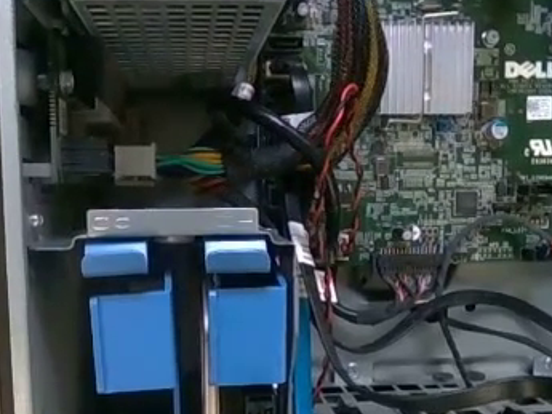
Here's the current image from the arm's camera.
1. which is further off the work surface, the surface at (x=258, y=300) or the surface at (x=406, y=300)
surface at (x=258, y=300)
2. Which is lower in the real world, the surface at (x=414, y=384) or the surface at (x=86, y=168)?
surface at (x=414, y=384)
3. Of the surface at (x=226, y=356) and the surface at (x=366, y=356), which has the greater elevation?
surface at (x=226, y=356)
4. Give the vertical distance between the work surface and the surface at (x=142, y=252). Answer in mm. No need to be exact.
151
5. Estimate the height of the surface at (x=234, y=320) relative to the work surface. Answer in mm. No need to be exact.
148
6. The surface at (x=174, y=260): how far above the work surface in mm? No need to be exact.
141
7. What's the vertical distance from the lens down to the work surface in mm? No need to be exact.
312
